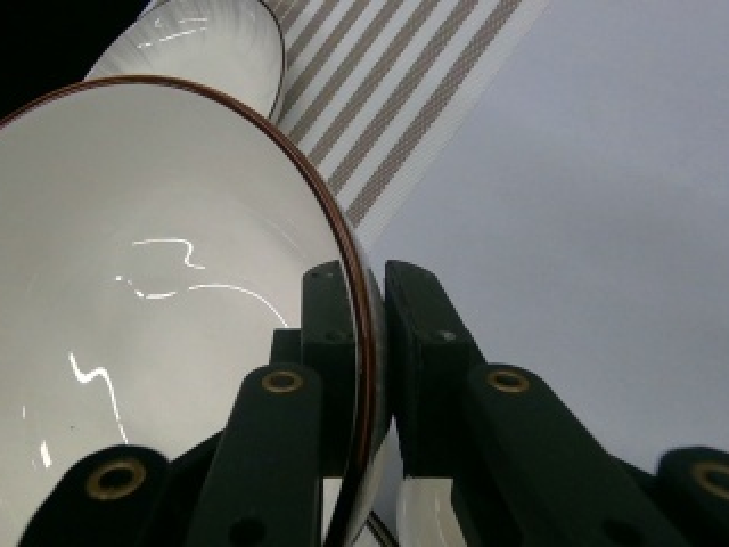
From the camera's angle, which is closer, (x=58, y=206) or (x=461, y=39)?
(x=58, y=206)

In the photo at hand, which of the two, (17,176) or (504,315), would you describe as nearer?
(17,176)

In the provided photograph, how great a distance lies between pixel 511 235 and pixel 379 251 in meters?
0.064

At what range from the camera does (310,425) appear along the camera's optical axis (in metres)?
0.061

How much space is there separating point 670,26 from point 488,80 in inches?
3.29

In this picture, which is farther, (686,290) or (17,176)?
(686,290)

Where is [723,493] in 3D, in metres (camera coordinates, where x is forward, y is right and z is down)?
(0.055, 0.037, 0.023)

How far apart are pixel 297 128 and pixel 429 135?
0.277 ft

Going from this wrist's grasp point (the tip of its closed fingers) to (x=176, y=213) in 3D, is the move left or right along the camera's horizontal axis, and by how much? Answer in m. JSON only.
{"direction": "left", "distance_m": 0.065}

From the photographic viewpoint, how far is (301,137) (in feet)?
0.981

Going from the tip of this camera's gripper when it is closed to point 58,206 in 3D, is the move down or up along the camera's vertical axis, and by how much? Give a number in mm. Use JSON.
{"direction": "up", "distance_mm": 30}

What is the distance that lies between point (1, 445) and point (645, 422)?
0.235 metres

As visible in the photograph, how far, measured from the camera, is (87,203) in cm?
16.4

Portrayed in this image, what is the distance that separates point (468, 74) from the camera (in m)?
0.274

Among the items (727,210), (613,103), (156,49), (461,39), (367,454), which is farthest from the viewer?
(156,49)

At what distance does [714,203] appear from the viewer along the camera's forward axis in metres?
0.214

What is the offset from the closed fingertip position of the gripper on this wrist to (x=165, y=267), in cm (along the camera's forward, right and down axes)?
(6.3, -7.3, -0.9)

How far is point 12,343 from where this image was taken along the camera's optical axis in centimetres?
16.8

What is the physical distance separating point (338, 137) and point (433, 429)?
23.8 cm

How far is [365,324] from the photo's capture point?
0.271ft

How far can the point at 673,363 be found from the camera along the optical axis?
20.0cm

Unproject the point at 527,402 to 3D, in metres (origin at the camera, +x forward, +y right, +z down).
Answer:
(0.067, 0.021, 0.017)

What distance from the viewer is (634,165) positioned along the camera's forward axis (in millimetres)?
229

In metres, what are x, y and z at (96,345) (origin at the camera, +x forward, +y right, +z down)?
(0.176, -0.100, 0.027)

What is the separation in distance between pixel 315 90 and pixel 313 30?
49 millimetres

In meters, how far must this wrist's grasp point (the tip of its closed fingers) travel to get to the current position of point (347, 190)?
0.171

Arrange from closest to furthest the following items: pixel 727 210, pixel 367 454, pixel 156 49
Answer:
1. pixel 367 454
2. pixel 727 210
3. pixel 156 49
